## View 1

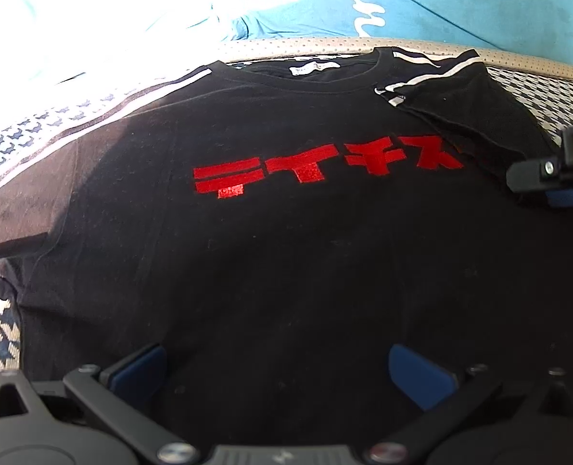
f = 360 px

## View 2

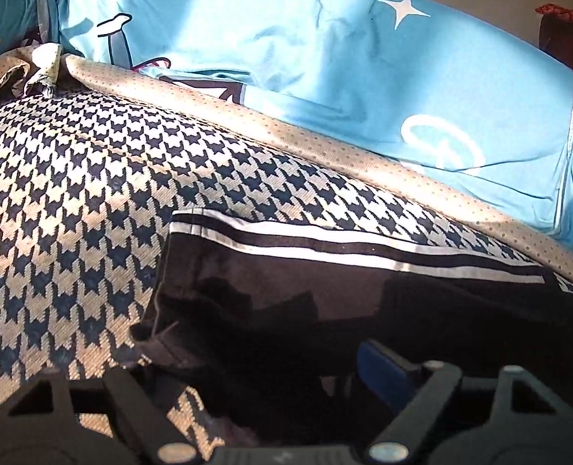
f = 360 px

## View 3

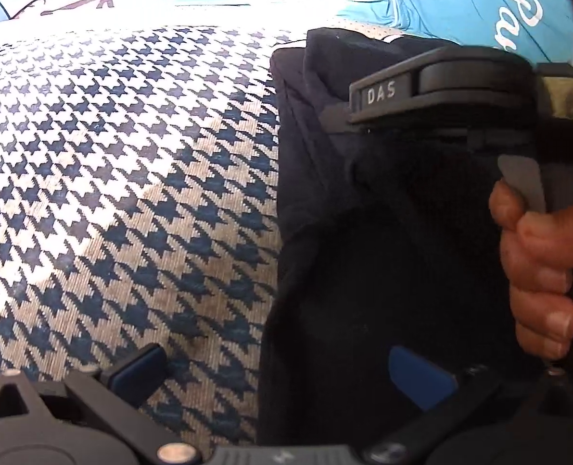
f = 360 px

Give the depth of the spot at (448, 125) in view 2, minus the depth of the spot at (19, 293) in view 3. 0.132 meters
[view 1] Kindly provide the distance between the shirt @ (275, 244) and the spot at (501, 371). Around 0.125 meters
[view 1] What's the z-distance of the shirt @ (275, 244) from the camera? Around 0.178 meters
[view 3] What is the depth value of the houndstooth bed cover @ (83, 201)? Around 0.192 meters
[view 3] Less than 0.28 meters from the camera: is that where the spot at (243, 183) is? Yes
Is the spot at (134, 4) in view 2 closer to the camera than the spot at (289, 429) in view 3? No
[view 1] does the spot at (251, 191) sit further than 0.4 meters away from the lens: No
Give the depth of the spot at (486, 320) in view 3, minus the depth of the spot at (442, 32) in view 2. -0.093 meters
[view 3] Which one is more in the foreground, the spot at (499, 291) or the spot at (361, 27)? The spot at (499, 291)
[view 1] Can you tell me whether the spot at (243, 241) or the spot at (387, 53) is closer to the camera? The spot at (243, 241)
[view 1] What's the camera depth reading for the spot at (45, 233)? Around 0.181 meters
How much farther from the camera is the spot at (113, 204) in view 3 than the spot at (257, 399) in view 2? 0.056 meters
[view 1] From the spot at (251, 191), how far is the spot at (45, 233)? Around 0.128 meters
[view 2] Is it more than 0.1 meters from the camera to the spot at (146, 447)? No
